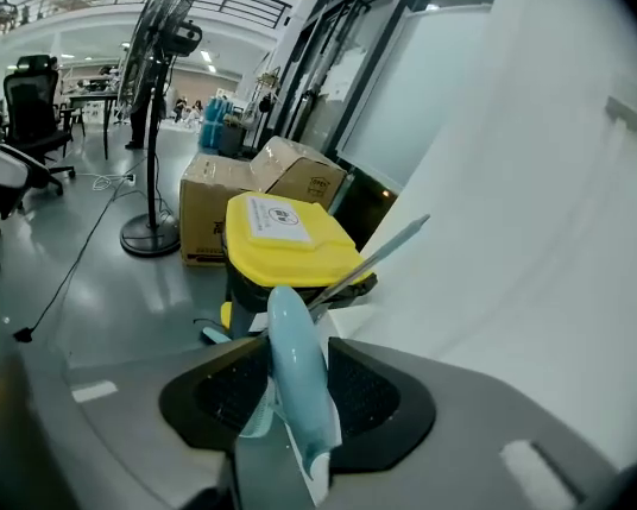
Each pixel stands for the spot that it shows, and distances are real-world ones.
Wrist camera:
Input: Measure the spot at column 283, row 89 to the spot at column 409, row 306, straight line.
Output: The distance is about 313.3 cm.
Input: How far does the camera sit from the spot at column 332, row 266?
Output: It's 43.0 cm away.
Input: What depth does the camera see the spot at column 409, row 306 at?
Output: 43.1 cm, roughly.
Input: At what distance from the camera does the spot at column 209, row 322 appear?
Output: 67.6 cm or so.
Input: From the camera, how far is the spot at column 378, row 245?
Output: I'd say 50.1 cm.
